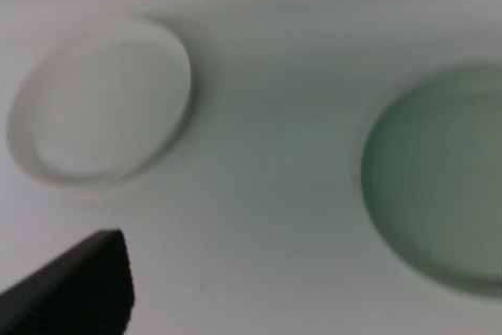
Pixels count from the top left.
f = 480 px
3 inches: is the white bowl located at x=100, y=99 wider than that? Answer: Yep
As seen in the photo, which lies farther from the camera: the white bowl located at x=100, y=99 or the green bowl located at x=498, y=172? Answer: The white bowl
